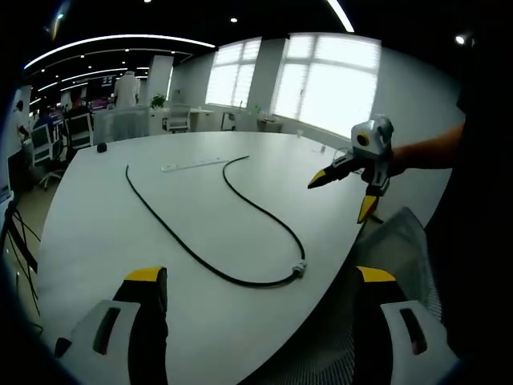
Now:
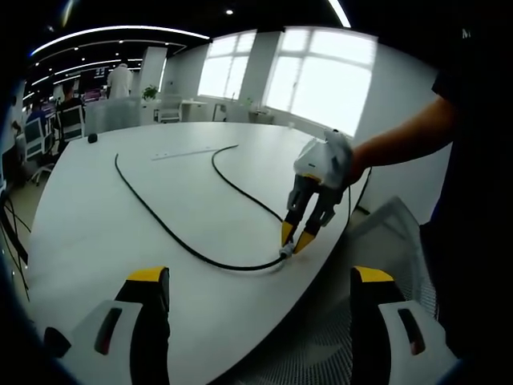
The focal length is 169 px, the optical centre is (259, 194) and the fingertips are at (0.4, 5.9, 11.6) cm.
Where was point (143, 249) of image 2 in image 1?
[155, 261]
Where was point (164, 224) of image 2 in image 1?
[177, 236]
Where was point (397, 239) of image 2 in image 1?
[409, 249]
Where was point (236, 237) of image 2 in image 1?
[249, 252]
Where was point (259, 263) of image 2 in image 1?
[272, 279]
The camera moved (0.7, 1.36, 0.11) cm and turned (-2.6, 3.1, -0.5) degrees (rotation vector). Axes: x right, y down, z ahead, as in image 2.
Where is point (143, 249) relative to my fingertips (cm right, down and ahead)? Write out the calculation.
Same point in image 1: (155, 261)
Lens distortion: too large to triangulate
Depth by eye ≈ 22.4 cm
Right of the camera ≈ -19.4 cm
Down from the camera ≈ 9.2 cm
From the fingertips = (right, down, depth) - fingertips = (-19.4, 9.2, 22.4) - (0.4, 5.9, 11.6) = (-19.8, 3.3, 10.8) cm
Is that point where the fingertips would close? no
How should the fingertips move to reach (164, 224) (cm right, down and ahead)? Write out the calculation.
Same point in image 1: (177, 236)
Lens distortion: too large to triangulate
Depth by eye ≈ 28.1 cm
Right of the camera ≈ -18.0 cm
Down from the camera ≈ 5.7 cm
From the fingertips = (right, down, depth) - fingertips = (-18.0, 5.7, 28.1) - (0.4, 5.9, 11.6) = (-18.4, -0.2, 16.5) cm
Is that point where the fingertips would close? no
